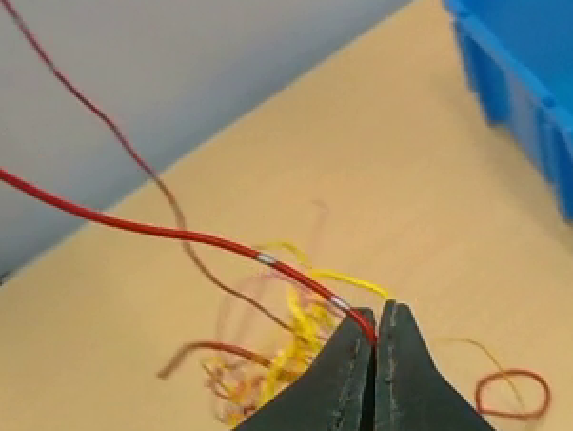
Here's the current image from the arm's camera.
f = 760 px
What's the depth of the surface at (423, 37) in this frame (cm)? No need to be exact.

76

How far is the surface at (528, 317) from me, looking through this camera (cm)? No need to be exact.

49

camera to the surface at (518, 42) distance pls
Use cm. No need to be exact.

61

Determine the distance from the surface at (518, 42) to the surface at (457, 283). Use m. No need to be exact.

0.22

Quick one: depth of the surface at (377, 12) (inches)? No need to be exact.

34

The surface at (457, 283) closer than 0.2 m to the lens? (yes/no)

No.

